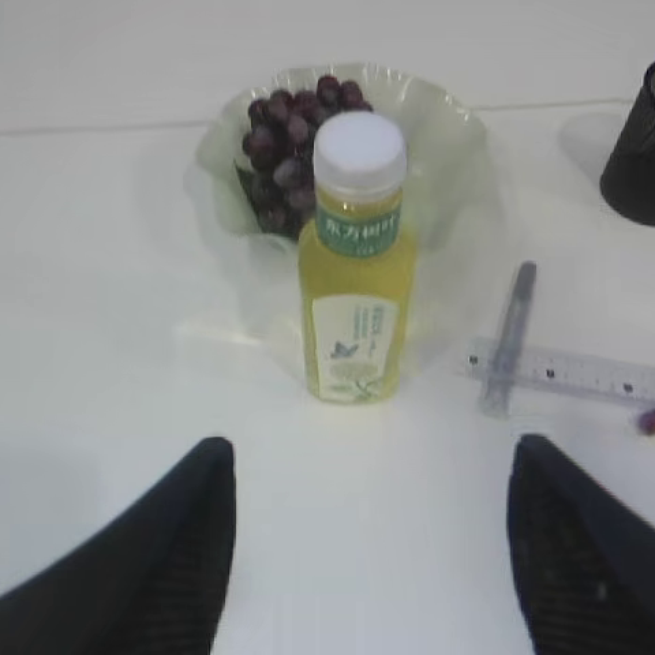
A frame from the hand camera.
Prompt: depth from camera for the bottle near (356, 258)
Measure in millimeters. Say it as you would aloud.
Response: three hundred twenty-five millimetres

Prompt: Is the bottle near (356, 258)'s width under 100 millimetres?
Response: yes

